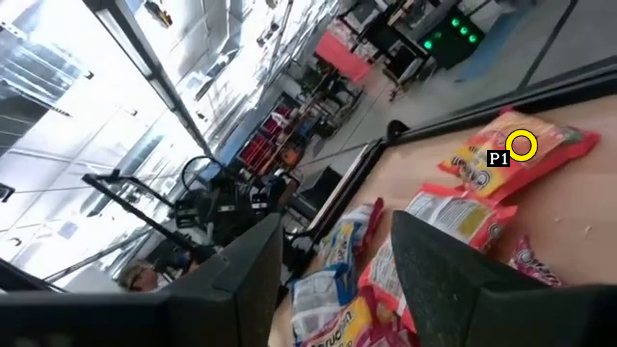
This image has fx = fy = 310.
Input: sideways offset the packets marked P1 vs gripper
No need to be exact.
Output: Right: 22 cm
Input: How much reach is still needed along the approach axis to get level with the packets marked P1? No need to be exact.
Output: 22 cm
